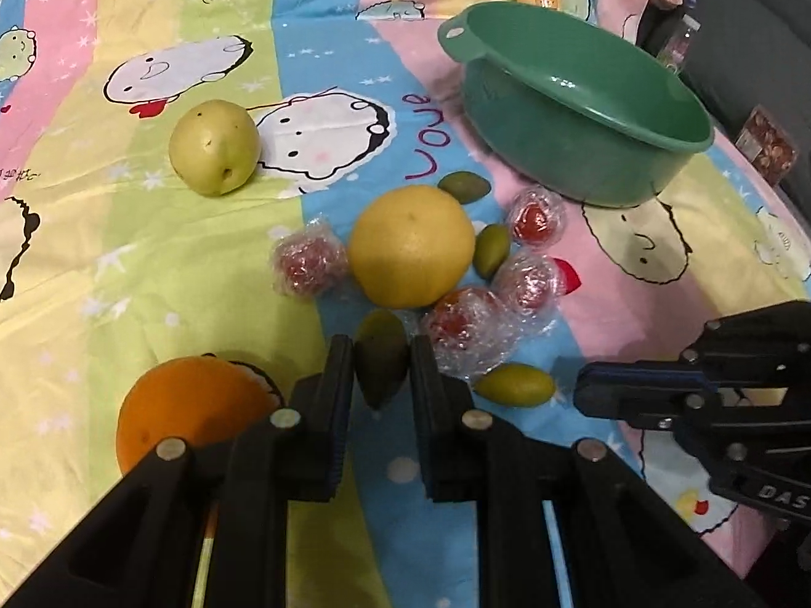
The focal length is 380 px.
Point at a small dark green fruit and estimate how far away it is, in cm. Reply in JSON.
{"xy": [379, 355], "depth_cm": 11.5}
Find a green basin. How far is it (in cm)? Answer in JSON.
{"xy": [581, 103], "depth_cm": 16.2}
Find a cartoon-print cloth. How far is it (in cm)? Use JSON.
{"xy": [95, 244], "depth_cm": 17.5}
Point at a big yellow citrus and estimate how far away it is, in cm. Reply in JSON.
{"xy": [412, 246], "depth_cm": 14.8}
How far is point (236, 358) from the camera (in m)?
0.15
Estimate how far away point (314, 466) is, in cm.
6.9
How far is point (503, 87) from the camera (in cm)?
19.4
